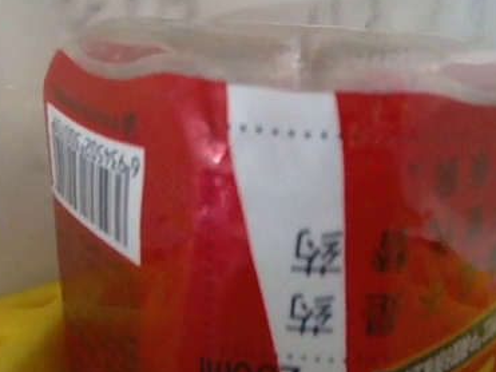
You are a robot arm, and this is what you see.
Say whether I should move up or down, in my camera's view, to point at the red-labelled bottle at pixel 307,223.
Up.
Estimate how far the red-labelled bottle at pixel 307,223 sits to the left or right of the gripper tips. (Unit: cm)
0.2 cm to the right.
